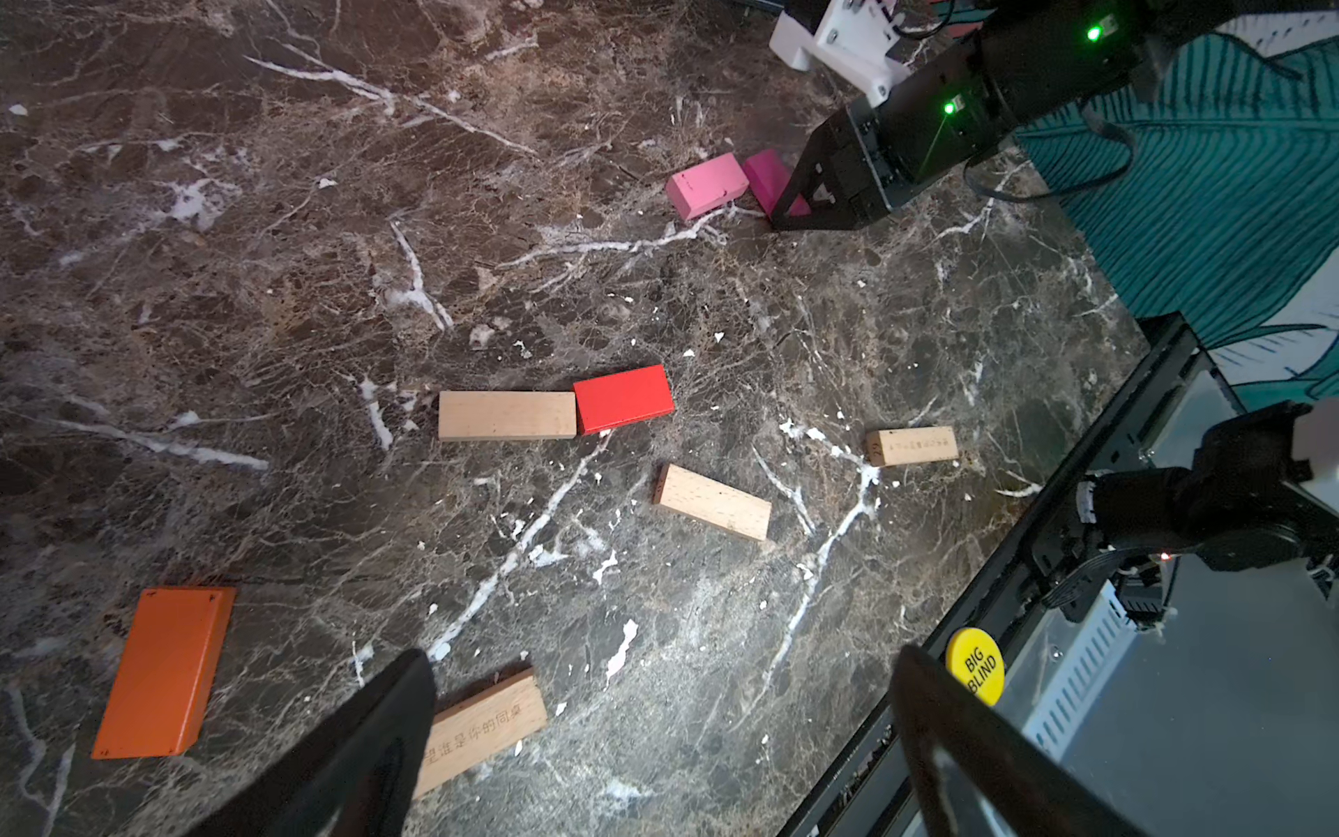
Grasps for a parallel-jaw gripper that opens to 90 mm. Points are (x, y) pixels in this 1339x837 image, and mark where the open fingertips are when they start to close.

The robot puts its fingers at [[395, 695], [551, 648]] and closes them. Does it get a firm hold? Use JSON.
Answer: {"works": false, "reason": "slips"}

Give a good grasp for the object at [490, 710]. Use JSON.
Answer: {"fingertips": [[471, 670], [499, 769]]}

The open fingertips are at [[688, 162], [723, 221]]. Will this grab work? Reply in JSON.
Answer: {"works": true}

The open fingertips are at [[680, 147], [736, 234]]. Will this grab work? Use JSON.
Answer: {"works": true}

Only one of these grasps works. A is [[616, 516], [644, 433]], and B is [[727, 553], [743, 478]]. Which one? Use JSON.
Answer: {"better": "B", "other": "misses"}

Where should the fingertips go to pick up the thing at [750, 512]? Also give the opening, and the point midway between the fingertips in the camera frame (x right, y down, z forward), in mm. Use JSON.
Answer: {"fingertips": [[700, 543], [718, 469]], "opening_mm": 47, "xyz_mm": [34, 60, 306]}

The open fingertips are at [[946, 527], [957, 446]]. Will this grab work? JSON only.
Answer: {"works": false, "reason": "slips"}

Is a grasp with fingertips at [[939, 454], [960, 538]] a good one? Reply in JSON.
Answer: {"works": false, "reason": "finger_hits_object"}

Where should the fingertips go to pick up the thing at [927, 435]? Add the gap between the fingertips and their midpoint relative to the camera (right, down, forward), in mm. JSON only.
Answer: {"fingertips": [[903, 418], [916, 478]], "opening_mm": 45, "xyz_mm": [200, 31, 371]}

